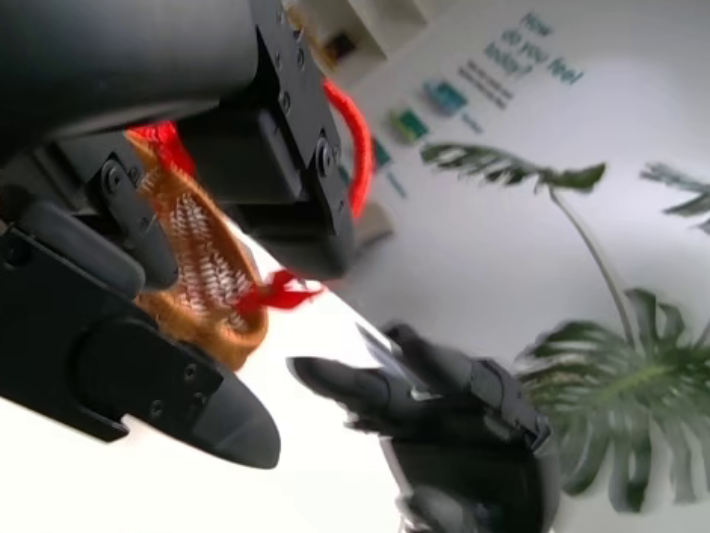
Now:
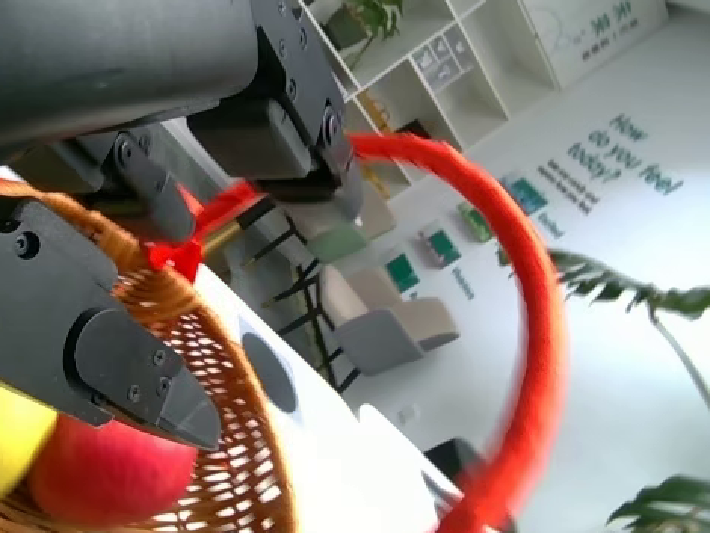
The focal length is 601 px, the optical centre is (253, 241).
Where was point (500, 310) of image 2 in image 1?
[431, 206]
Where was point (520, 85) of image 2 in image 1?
out of view
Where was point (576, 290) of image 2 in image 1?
[488, 179]
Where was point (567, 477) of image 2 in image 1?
[494, 344]
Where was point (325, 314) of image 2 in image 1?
hidden
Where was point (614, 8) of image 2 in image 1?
out of view
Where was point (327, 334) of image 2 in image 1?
hidden
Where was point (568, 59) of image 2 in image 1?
out of view
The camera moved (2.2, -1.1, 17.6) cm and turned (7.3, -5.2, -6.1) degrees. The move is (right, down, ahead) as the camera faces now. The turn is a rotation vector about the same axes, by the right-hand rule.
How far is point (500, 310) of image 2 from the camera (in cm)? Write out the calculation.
Match in image 1: (431, 206)
Lens distortion: small
Corrected for the turn = (431, 206) rotated by (-7.3, 5.2, 6.1) degrees = (491, 305)
Parallax in x = 491 - 500 = -9 px, too small to triangulate
Depth by eye ≈ 304.9 cm
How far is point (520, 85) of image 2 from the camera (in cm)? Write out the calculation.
Match in image 1: out of view, so can't triangulate
Depth by eye ≈ 381.1 cm
